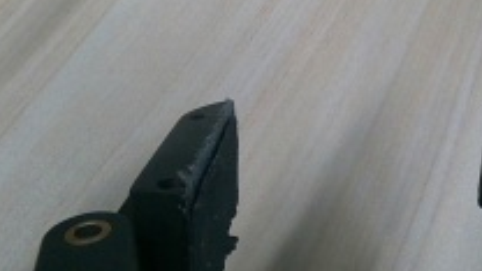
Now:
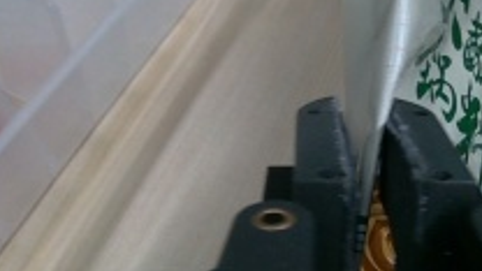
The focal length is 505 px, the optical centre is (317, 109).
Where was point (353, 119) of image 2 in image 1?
moved
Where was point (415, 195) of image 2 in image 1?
on the gripper
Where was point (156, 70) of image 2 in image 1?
out of view
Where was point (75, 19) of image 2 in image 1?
out of view
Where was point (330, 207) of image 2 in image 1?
on the gripper
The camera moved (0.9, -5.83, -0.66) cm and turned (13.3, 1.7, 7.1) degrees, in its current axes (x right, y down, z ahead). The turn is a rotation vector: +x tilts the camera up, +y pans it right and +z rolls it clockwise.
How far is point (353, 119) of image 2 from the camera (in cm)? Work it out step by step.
In image 1: it moved, so can't triangulate
Depth by eye ≈ 10.1 cm
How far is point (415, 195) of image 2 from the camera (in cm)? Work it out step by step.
In image 1: it moves with the camera, so can't triangulate
Depth by eye ≈ 7.7 cm
